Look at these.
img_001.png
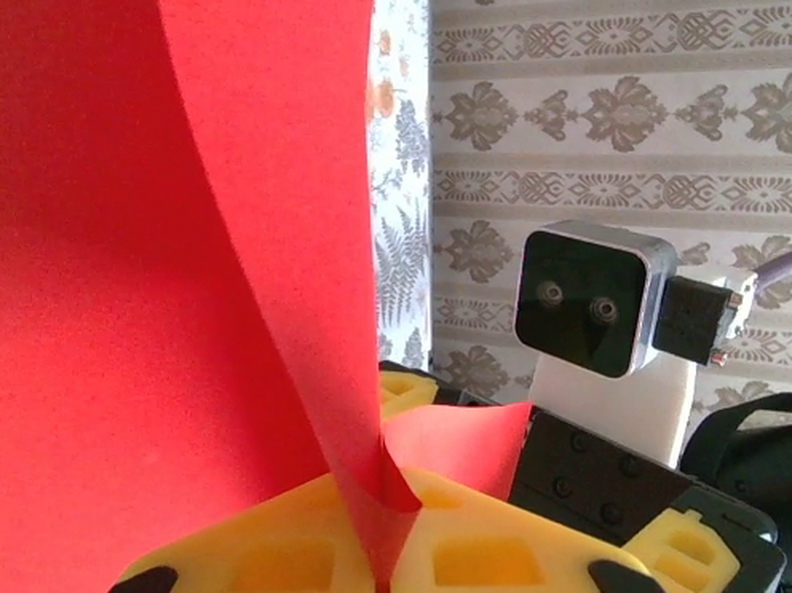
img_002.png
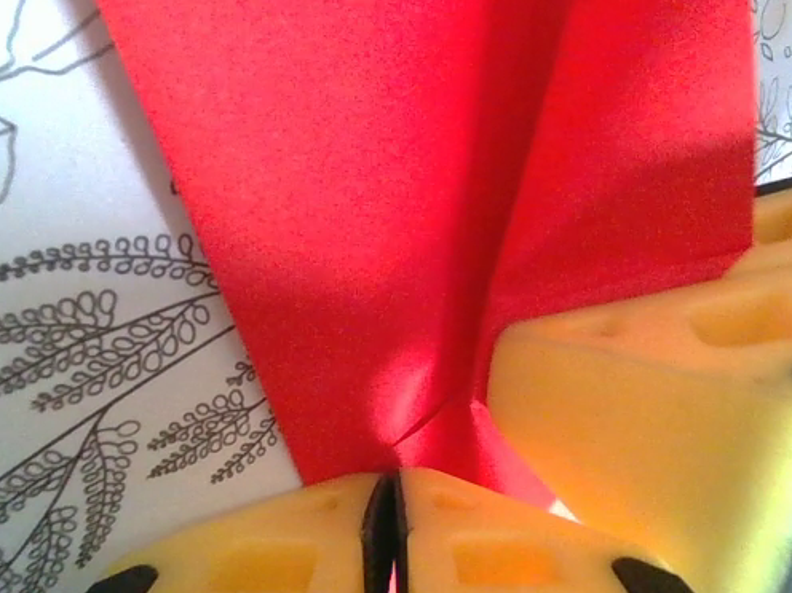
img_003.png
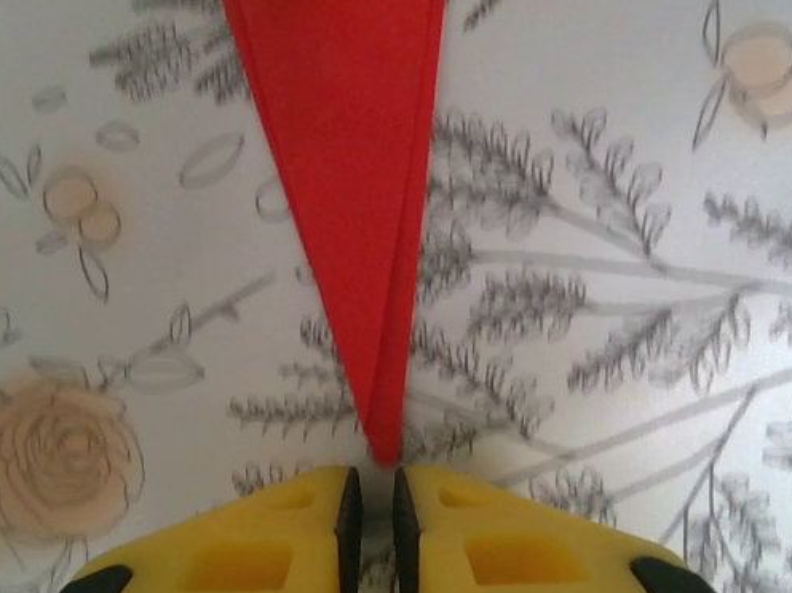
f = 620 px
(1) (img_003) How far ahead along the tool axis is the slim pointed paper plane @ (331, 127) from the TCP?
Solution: Roughly 2.0 centimetres ahead of the tips.
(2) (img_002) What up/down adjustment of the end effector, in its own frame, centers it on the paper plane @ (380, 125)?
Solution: Around 5.6 centimetres up, I think.
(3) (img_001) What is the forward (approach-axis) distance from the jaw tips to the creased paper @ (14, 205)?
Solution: Close to 3.7 centimetres.
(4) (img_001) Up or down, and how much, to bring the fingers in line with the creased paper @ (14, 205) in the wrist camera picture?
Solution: That's 3.3 centimetres up, gripper frame.
